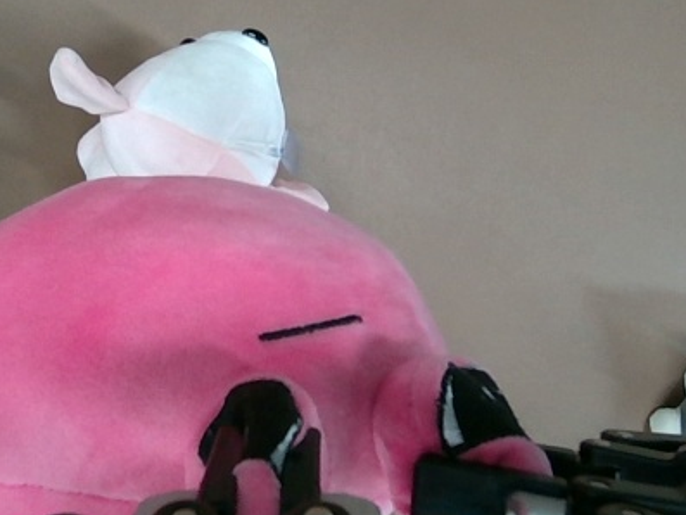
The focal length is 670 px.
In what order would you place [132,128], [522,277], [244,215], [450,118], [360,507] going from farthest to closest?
[522,277]
[450,118]
[132,128]
[244,215]
[360,507]

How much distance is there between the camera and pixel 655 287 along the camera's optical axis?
73.5 cm

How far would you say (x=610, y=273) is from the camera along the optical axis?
0.702 meters

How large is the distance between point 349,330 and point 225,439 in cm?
5.7

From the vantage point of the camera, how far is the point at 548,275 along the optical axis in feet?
2.193

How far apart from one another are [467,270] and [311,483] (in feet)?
1.658

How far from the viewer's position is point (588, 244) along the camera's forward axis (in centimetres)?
68.0

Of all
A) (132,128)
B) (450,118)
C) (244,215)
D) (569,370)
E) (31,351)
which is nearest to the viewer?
(31,351)

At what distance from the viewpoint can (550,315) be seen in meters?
0.682

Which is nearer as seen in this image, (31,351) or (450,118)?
(31,351)

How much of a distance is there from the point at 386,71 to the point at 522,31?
0.455ft

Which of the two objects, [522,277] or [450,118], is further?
[522,277]

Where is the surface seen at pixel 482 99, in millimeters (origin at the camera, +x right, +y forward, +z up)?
(122, 589, 139)

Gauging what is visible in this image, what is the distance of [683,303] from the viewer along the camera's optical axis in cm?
76.0

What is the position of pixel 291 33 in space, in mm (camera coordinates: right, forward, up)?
(-40, 504, 171)

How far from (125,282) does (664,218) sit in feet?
2.164

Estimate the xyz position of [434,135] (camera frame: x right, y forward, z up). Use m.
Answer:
(0.078, 0.578, 0.105)

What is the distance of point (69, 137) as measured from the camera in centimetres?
45.6

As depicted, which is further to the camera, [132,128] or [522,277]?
[522,277]

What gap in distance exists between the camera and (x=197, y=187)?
8.54 inches

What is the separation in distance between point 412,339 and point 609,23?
0.538 metres

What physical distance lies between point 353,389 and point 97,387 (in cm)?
7.1

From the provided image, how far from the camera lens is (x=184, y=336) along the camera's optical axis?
18.8 cm
